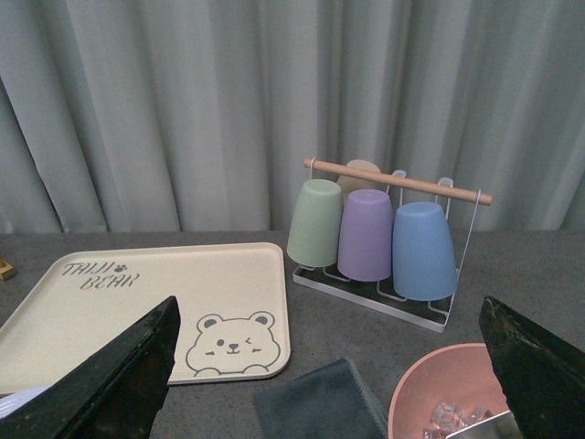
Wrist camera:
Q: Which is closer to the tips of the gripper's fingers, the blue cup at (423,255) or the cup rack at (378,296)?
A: blue cup
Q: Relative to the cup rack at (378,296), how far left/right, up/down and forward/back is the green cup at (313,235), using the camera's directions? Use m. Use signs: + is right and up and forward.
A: -0.093, +0.088, -0.029
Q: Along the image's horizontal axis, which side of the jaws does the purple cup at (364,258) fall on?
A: right
